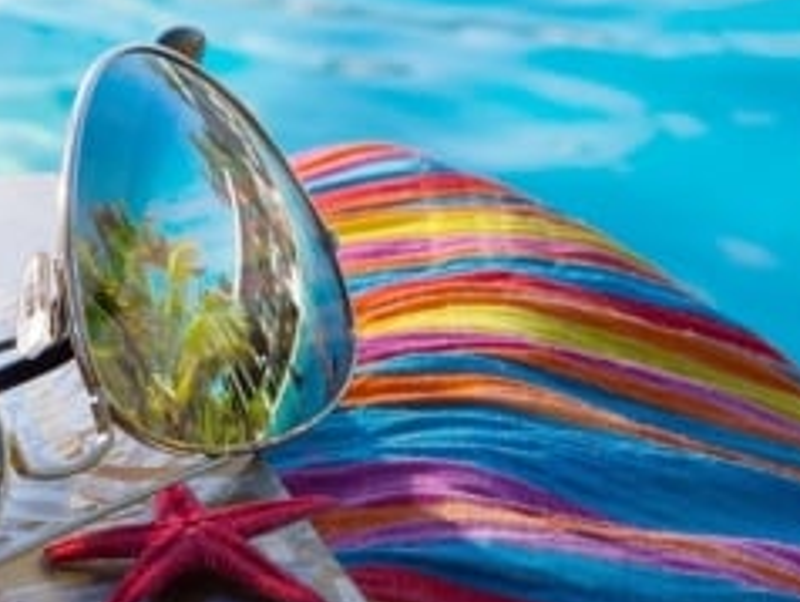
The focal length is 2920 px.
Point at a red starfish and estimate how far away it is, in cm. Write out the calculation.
Position in the image: (196, 553)
Edges: (45, 556), (331, 502)
Apparent span = sqrt((331 - 45)^2 + (556 - 502)^2) = 291 px
Physical span: about 2.9 cm
Distance = focal length * physical span / apparent span = 2920 * 2.9 / 291 = 29.1 cm
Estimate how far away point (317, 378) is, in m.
0.351
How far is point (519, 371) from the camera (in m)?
0.411
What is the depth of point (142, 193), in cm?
33.8
